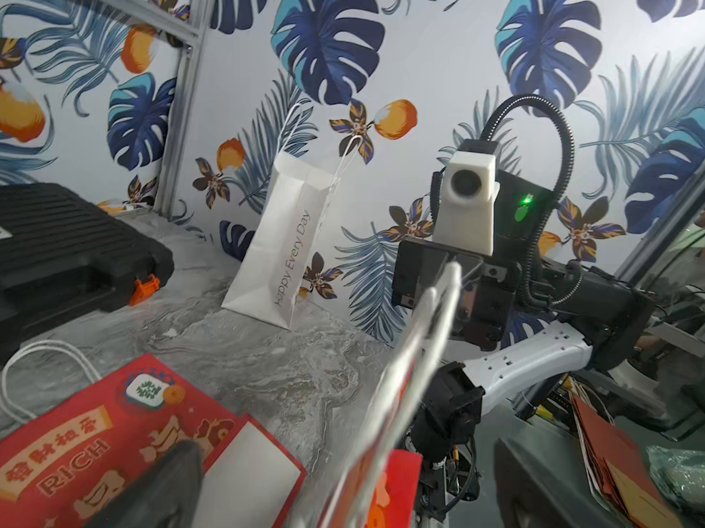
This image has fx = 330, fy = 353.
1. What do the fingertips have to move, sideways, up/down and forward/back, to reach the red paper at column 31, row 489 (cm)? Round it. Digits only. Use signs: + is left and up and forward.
(29, -21, 12)
